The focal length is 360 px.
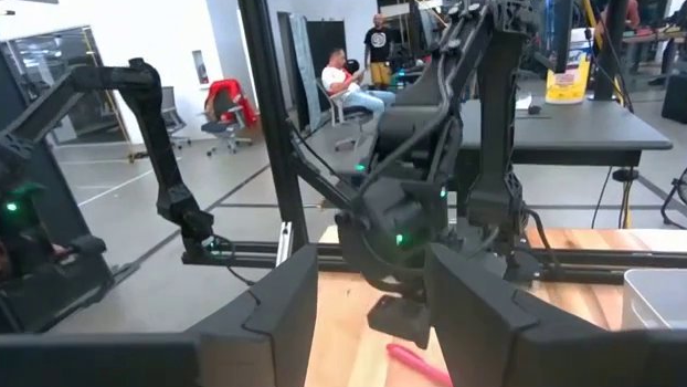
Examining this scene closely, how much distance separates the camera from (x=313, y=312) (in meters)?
0.091

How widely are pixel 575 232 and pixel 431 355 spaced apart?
0.437 metres

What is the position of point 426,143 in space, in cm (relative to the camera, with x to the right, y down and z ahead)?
(7.4, -4.5, 32.1)

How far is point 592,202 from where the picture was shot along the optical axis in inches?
101.11

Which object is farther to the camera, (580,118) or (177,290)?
(177,290)

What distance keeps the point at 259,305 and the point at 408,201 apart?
26.4cm

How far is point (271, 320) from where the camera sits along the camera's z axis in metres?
0.061

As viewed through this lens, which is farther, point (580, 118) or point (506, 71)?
point (580, 118)

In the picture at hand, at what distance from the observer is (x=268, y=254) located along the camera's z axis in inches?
29.74

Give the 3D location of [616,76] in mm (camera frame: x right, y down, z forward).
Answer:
(861, -367, 1131)

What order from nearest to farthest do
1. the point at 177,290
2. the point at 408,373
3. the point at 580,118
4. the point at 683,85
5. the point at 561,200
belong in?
the point at 408,373
the point at 580,118
the point at 177,290
the point at 561,200
the point at 683,85

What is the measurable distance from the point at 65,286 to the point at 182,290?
0.634 m

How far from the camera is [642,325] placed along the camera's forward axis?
1.416 ft

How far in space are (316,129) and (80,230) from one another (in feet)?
11.964

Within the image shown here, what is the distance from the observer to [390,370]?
46.9 cm

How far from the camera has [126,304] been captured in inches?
80.72

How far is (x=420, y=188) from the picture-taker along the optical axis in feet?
1.042

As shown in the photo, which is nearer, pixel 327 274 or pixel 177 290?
pixel 327 274

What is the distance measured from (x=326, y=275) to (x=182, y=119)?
17.324 feet

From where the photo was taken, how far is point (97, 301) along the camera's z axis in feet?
6.920

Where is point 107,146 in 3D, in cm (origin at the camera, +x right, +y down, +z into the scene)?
(-362.8, -72.2, 542.0)

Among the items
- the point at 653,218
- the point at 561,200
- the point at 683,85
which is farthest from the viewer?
the point at 683,85

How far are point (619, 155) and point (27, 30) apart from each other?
5657 millimetres
